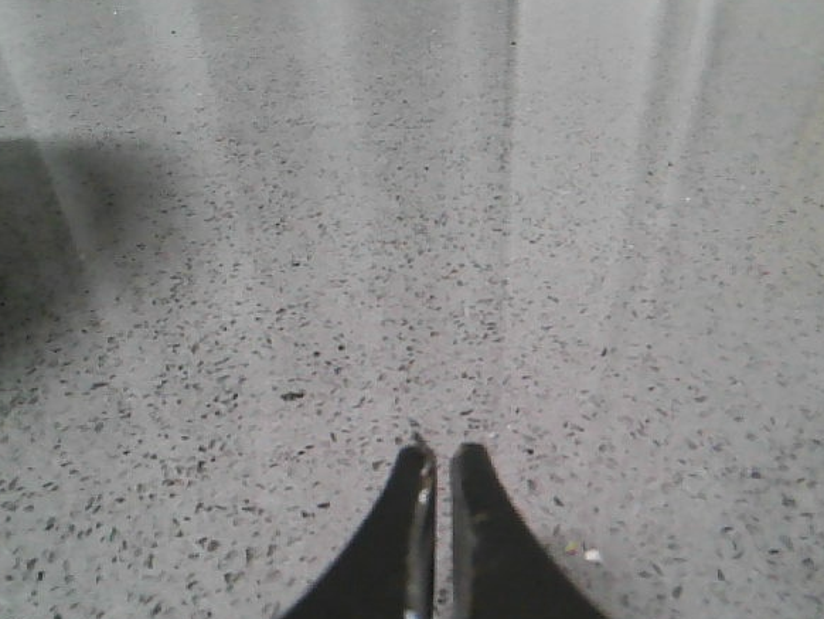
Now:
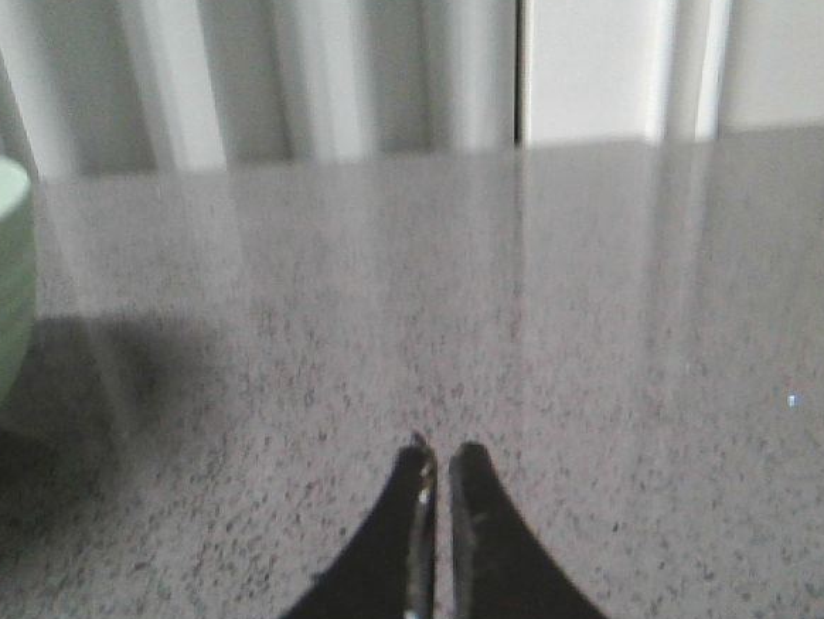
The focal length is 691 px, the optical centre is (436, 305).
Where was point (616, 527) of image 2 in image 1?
[605, 353]
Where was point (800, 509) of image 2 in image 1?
[797, 336]
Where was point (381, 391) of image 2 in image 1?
[360, 220]
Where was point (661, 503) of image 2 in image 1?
[653, 330]
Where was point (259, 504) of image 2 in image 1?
[230, 329]
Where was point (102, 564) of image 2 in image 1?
[64, 385]
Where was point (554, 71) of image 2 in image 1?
out of view
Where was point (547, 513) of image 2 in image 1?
[533, 340]
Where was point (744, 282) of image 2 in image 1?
[752, 113]
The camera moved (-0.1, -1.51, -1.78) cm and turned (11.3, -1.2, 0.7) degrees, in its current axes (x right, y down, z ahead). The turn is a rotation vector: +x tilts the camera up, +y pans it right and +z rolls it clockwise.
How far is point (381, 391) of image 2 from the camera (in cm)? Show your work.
Same point in image 1: (360, 220)
Lens distortion: small
Corrected for the turn = (360, 220) rotated by (-11.3, 1.2, -0.7) degrees = (375, 358)
Disparity in y = 358 - 391 = -33 px
Pixels from centre = 358 - 305 = 53 px
Depth = (focal length · move down - pixels from centre · move ahead) / disparity = (691 · (-1.51) - 53 · (-1.78)) / (-33) = (-1043.41 - (-94.34)) / (-33) = -949.07 / (-33) = 28.8 cm
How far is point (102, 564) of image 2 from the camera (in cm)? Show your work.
Same point in image 1: (64, 385)
Lens distortion: small
Corrected for the turn = (64, 385) rotated by (-11.3, 1.2, -0.7) degrees = (68, 531)
Disparity in x = 68 - 102 = -34 px
Pixels from centre = 68 - 436 = -368 px
Depth = (focal length · move right - pixels from centre · move ahead) / disparity = (691 · (-0.1) - (-368) · (-1.78)) / (-34) = (-69.1 - 655.04) / (-34) = -724.14 / (-34) = 21.3 cm
